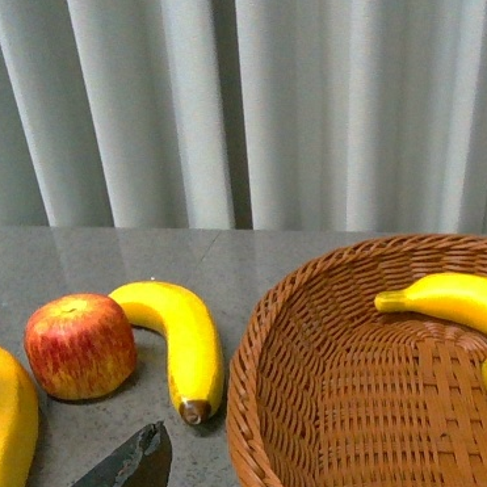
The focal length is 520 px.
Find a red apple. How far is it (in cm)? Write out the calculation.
Pixel: (79, 336)
Edge pixels: (64, 296), (97, 397)
Size in the image = sqrt((97 - 64)**2 + (397 - 296)**2) = 106 px
Actual size ~ 7.2 cm
Depth = focal length * actual size / size in the image = 520 * 7.2 / 106 = 35.3 cm
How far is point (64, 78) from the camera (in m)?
0.590
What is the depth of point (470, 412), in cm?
32.7
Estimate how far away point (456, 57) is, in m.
0.553
